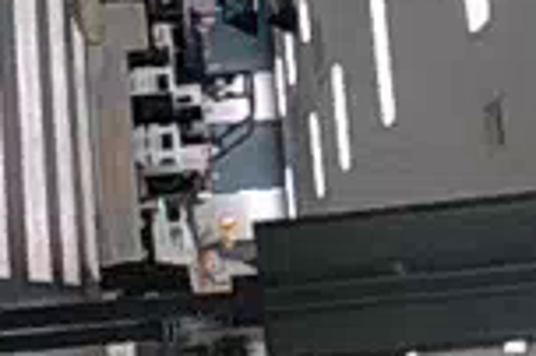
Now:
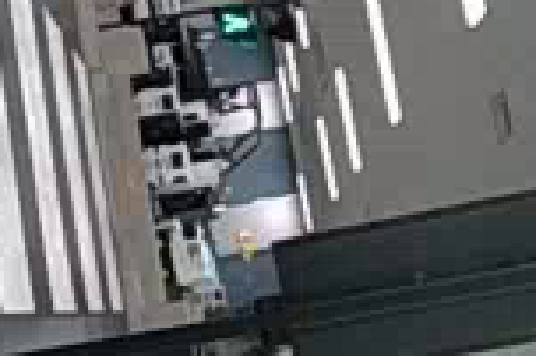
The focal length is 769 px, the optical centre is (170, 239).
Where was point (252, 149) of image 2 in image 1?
[242, 138]
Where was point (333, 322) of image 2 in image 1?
[309, 307]
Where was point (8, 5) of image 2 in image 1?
out of view
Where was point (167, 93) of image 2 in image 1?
[163, 73]
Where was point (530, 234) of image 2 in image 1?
[513, 236]
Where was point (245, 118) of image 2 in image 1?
[238, 106]
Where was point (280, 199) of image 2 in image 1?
[266, 191]
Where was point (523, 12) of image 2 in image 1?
[526, 20]
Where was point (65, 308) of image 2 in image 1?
[40, 277]
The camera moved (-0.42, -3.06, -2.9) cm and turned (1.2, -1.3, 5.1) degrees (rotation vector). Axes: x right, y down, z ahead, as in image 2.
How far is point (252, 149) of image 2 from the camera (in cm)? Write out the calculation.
Same point in image 1: (242, 138)
Lens distortion: small
Without the rotation = (242, 138) rotated by (-1.2, 1.3, -5.1) degrees = (251, 147)
Disparity in y = 147 − 149 = -2 px, too small to triangulate
Estimated depth ≈ 794.0 cm
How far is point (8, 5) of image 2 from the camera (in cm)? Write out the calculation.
Same point in image 1: out of view, so can't triangulate
Estimated depth ≈ 448.6 cm
